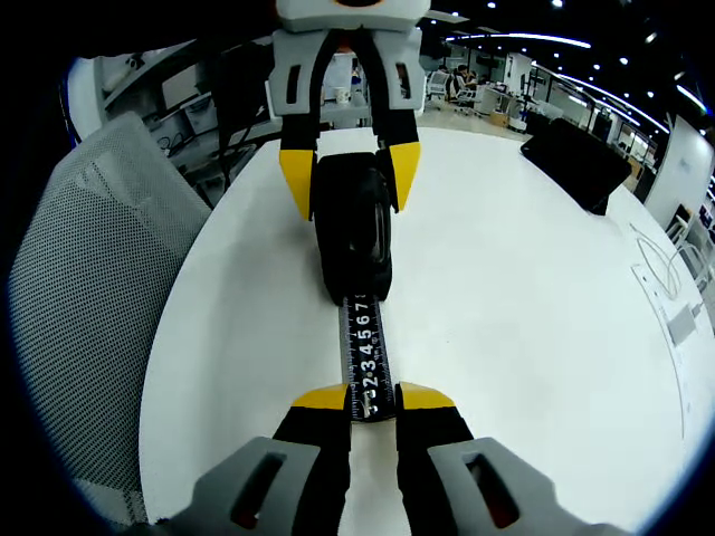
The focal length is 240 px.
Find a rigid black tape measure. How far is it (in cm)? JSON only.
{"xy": [361, 324], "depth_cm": 14.3}
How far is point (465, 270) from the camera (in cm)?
18.3
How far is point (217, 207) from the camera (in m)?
0.265
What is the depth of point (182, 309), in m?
0.163
